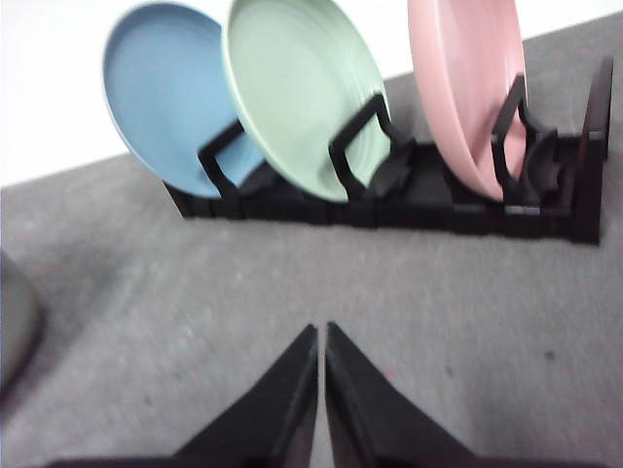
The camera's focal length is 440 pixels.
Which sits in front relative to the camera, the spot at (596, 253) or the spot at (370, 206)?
the spot at (596, 253)
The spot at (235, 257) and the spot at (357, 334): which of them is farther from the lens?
the spot at (235, 257)
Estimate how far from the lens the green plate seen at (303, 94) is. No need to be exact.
0.40 meters
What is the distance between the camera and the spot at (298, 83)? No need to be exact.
0.40 meters
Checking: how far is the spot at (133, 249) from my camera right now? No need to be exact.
0.48 meters
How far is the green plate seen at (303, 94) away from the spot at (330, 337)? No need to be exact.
0.33 meters
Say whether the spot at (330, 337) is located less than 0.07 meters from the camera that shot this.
no
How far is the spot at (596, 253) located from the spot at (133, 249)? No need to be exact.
0.42 meters
